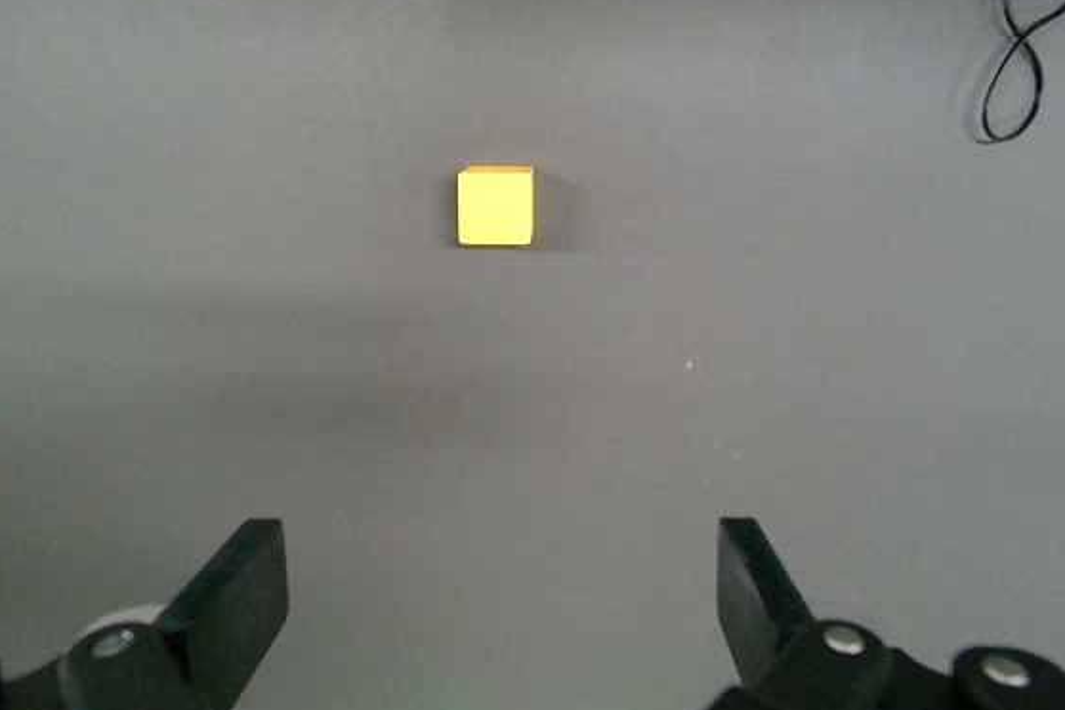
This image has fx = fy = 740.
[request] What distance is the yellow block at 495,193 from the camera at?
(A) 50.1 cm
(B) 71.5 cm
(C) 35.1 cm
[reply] A
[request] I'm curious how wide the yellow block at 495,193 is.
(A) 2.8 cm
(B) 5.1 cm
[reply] B
